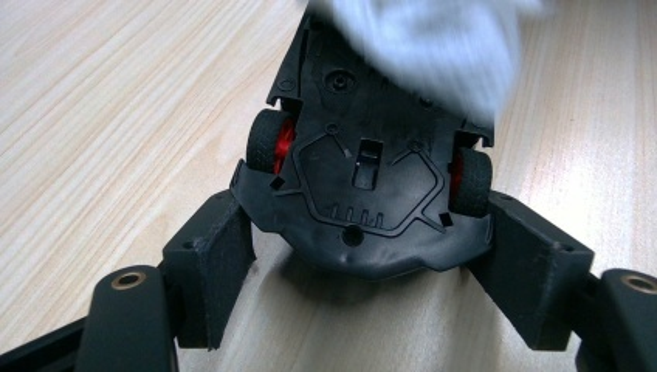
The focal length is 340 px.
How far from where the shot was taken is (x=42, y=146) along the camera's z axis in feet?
0.520

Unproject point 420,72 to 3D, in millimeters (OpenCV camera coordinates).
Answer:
(23, -28, 83)

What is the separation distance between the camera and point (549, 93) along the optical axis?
0.440ft

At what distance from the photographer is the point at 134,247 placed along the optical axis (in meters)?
0.124

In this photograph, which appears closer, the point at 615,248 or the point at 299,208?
the point at 299,208

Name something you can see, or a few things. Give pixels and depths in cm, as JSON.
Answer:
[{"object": "black toy car", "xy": [364, 186], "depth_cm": 8.2}, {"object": "wipe", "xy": [425, 47], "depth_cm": 8.3}]

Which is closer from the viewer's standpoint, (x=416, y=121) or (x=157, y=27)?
(x=416, y=121)

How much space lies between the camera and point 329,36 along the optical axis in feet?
0.306

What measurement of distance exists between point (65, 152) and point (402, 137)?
0.512 ft

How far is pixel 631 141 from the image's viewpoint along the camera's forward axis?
11.8cm

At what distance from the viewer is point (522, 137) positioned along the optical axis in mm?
125

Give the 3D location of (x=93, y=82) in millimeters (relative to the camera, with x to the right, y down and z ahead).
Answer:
(-125, -55, 178)

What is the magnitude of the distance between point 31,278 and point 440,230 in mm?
145

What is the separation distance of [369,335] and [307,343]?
0.019 meters

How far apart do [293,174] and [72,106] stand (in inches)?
6.14

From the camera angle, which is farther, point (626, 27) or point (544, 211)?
point (626, 27)

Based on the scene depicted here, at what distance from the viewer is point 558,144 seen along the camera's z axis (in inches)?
4.79

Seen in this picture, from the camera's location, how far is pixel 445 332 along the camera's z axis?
0.096 meters
